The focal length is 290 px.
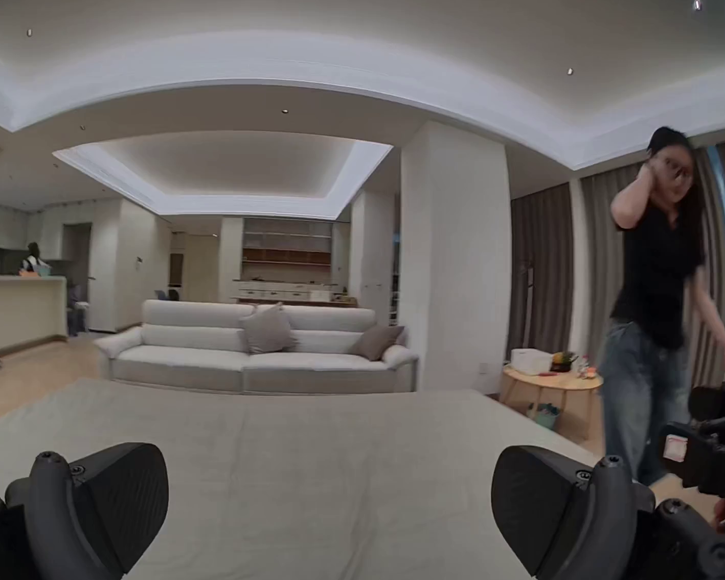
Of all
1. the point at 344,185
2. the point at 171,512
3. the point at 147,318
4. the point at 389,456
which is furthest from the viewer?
the point at 344,185

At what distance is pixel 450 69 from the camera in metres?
1.839

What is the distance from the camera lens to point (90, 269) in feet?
11.470

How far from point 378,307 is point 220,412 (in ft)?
10.990

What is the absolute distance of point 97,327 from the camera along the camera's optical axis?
11.576 feet

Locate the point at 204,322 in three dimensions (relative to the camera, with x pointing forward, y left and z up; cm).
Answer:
(242.0, 146.0, -29.2)

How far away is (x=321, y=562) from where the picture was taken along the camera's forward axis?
1.151 feet

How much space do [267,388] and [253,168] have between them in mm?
3247

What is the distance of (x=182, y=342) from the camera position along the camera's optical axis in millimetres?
2266

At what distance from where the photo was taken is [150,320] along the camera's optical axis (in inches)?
89.25

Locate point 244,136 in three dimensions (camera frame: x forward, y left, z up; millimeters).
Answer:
(2848, 1302, 1784)

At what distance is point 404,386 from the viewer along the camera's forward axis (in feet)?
7.202

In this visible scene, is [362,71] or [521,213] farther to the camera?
[521,213]

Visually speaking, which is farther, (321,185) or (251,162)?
(321,185)

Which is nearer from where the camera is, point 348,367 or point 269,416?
point 269,416

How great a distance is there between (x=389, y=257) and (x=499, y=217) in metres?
2.069

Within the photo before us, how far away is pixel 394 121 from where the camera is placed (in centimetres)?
218.9

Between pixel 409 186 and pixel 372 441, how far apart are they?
222.1 centimetres

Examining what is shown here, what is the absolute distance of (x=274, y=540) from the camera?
38.8cm

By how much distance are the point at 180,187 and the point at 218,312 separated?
338.0 cm

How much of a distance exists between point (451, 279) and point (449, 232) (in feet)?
1.166

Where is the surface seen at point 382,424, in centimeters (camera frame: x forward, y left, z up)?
(95.6, -7.7, -47.2)

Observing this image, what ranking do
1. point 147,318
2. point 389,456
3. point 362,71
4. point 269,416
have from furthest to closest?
point 147,318 > point 362,71 > point 269,416 > point 389,456
